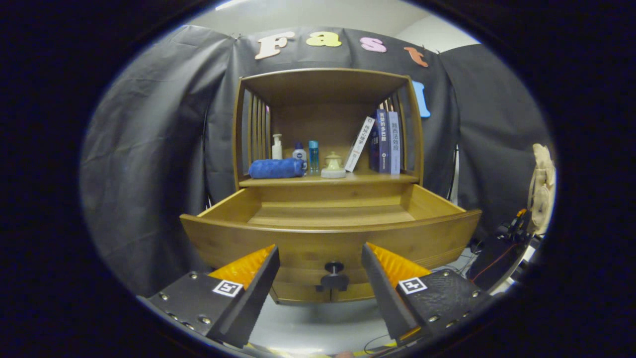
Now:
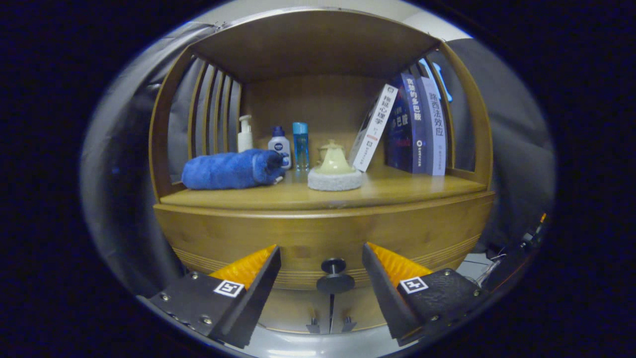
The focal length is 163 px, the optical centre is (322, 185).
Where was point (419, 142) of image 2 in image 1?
[384, 154]
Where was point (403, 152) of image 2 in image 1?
[376, 160]
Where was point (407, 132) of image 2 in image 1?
[377, 148]
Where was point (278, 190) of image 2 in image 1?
[307, 178]
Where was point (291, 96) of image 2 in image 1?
[306, 119]
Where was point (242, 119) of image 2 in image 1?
[275, 136]
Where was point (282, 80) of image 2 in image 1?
[300, 106]
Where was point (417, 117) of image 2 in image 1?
[383, 139]
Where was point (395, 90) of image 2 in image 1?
[373, 120]
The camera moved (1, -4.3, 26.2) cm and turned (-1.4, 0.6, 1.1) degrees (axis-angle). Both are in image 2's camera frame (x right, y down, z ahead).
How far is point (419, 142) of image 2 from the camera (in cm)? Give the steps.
Match in image 1: (384, 154)
Lens distortion: too large to triangulate
Depth ≈ 28.8 cm
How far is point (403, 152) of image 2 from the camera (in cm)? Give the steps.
Match in image 1: (376, 160)
Lens distortion: too large to triangulate
Depth ≈ 34.8 cm
